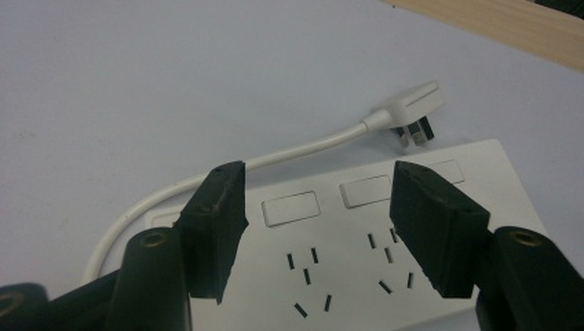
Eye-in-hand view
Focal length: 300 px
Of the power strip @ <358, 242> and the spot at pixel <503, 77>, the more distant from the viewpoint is the spot at pixel <503, 77>.
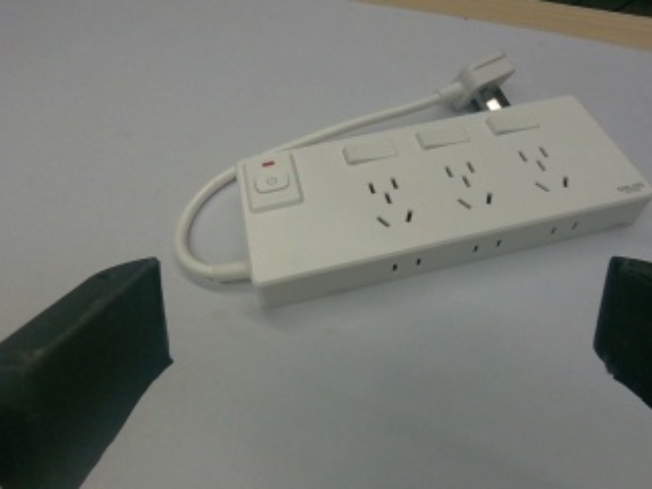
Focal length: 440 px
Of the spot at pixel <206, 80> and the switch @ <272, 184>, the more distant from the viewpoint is the spot at pixel <206, 80>.
